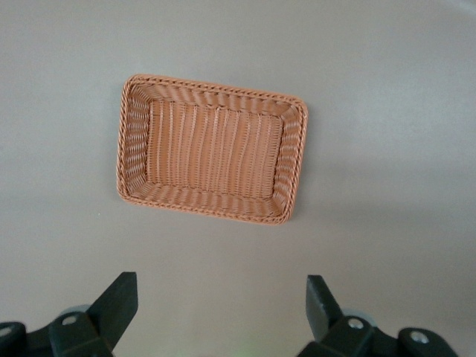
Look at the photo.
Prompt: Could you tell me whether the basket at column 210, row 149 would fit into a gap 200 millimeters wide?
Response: No.

